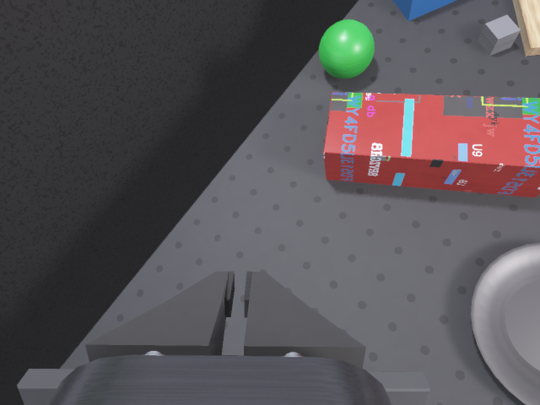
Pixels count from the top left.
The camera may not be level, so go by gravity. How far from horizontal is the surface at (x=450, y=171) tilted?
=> 90 deg
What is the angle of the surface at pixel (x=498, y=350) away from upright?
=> 66 deg
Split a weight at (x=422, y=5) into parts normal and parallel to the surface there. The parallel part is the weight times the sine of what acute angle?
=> 90 deg
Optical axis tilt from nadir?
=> 23 deg
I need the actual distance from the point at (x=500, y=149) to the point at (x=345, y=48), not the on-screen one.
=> 19.7 centimeters
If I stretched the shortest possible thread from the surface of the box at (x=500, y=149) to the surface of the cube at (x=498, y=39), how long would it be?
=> 11.0 centimeters
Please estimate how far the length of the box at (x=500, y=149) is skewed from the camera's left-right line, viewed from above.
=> 10 deg
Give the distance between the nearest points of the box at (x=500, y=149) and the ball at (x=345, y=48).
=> 5.5 centimeters
